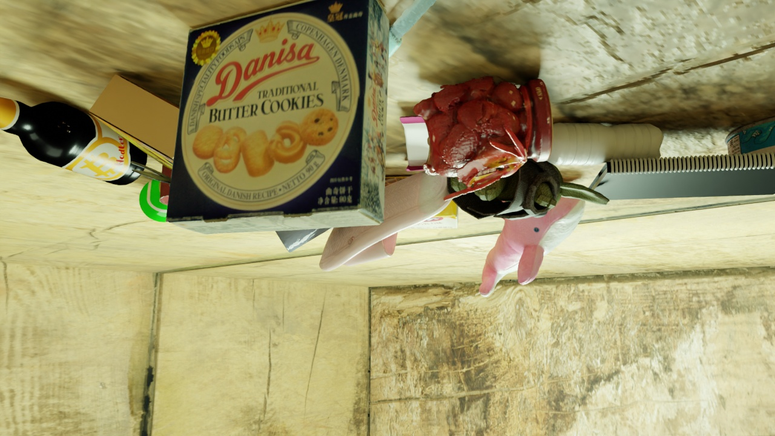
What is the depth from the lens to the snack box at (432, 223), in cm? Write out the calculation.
Edge pixels: (385, 185), (458, 225)
True size parallel to the image plane: about 12.5 cm
Size in the image = sqrt((458 - 385)^2 + (225 - 185)^2) = 83 px
Focal length: about 560 px
Depth = focal length * true size / size in the image = 560 * 12.5 / 83 = 84.3 cm
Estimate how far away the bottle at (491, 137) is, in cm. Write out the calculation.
Edge pixels: (414, 112), (551, 113)
True size parallel to the image plane: about 11.7 cm
Size in the image = sqrt((551 - 414)^2 + (113 - 112)^2) = 137 px
Depth = focal length * true size / size in the image = 560 * 11.7 / 137 = 47.8 cm
